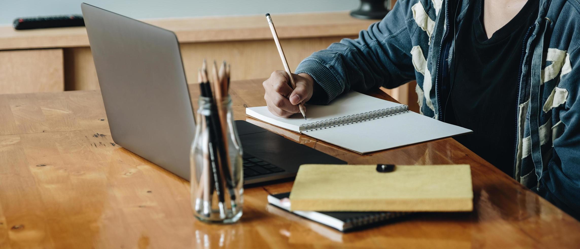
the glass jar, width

Around 0.06 metres across.

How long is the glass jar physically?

Maybe 0.14 metres.

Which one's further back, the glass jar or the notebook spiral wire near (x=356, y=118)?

That would be the notebook spiral wire.

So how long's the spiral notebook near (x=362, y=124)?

Probably 0.36 metres.

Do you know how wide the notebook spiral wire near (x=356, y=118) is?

I'd estimate 0.01 metres.

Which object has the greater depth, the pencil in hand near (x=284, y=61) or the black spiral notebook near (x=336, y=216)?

The pencil in hand is further.

